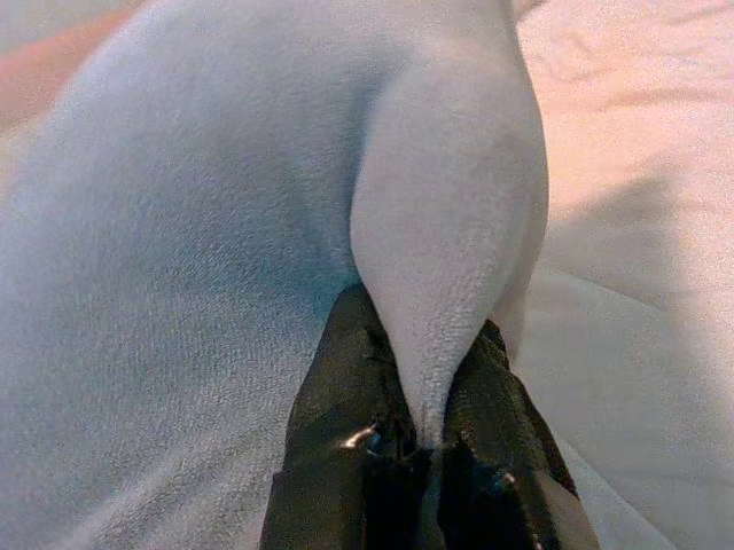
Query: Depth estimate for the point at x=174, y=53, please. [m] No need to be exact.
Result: 0.10 m
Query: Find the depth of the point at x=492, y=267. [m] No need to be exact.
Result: 0.07 m
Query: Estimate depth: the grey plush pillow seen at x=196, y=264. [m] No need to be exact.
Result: 0.09 m
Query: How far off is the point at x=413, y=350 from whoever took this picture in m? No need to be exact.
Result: 0.07 m
